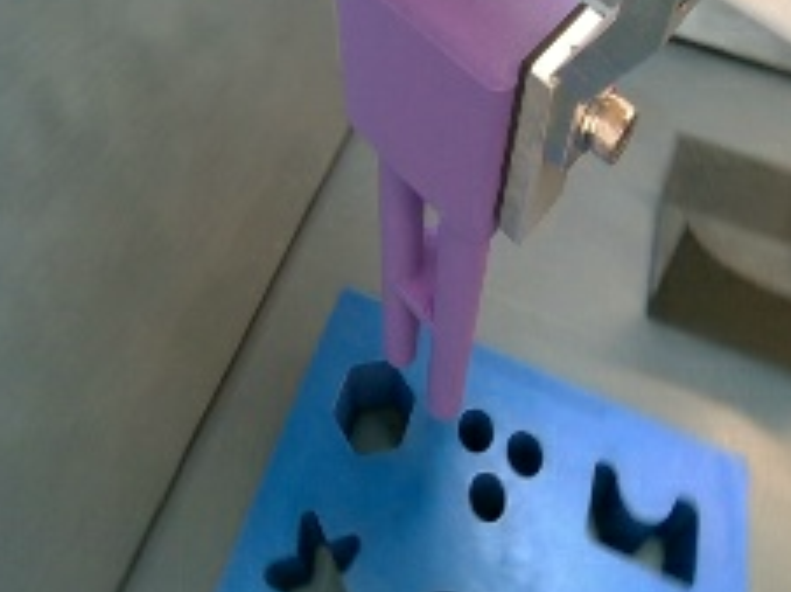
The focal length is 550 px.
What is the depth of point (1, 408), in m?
0.262
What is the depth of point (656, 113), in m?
0.463
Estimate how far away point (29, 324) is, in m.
0.274
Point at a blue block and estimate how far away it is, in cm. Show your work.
Position in the image: (561, 569)
Edge pixels: (264, 483), (743, 483)
Apparent span = 743 - 264 = 479 px
Real span: about 24.1 cm
Distance from the camera = focal length * real span / apparent span = 550 * 24.1 / 479 = 27.7 cm
